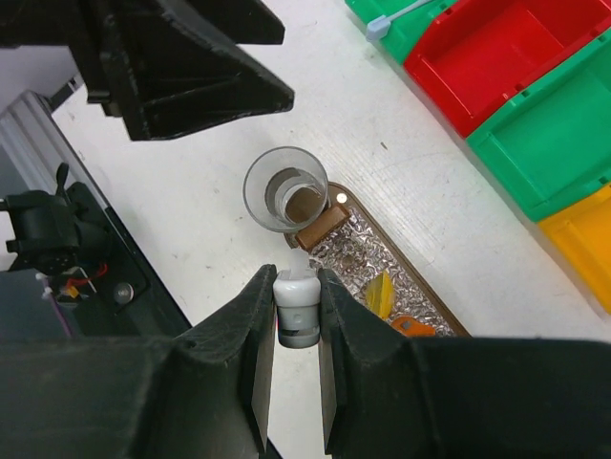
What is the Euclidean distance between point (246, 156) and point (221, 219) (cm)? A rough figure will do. 9
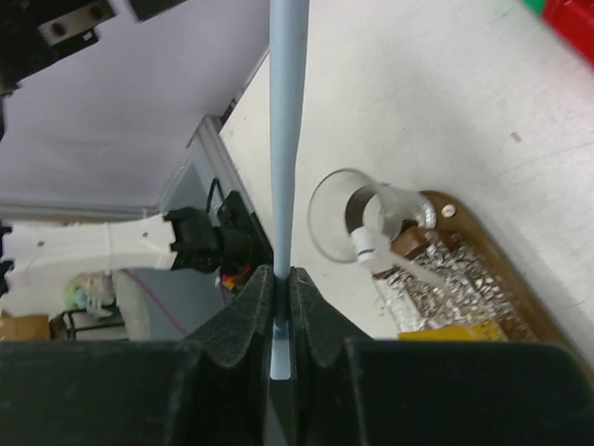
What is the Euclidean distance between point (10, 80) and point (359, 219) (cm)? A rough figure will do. 31
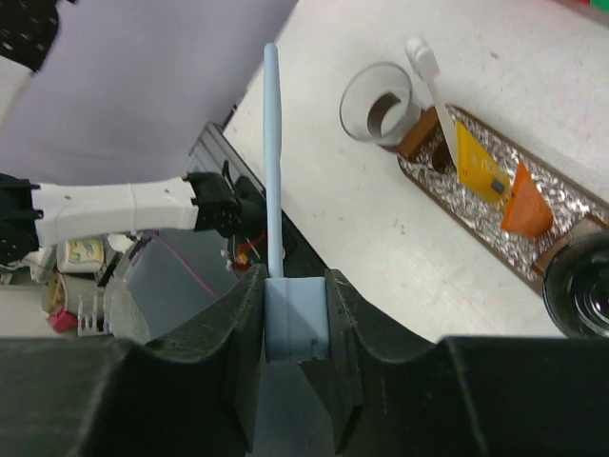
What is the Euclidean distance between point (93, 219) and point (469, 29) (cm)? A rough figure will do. 53
